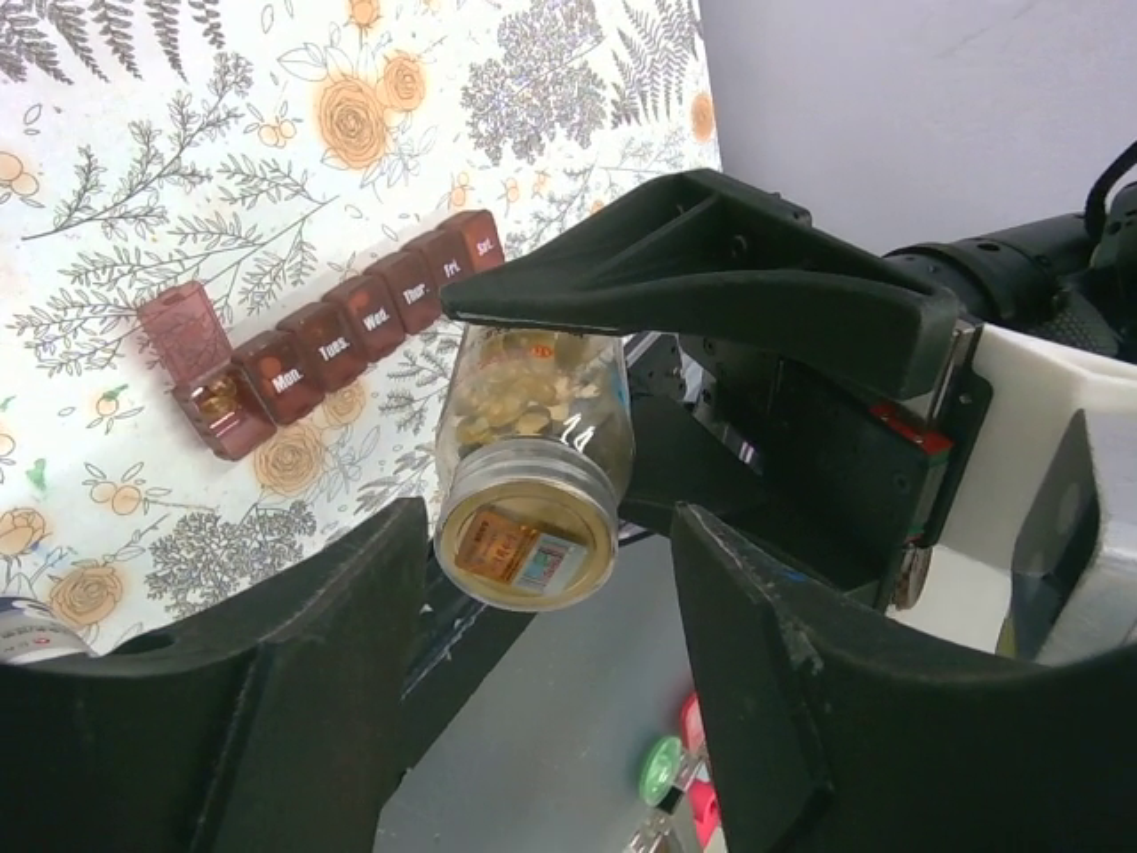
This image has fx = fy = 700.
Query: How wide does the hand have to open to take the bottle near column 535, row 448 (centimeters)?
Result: Probably around 4.7 centimeters.
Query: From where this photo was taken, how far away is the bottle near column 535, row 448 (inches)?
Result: It's roughly 5.8 inches from the lens.
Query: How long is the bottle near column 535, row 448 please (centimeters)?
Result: It's 6.9 centimeters long.
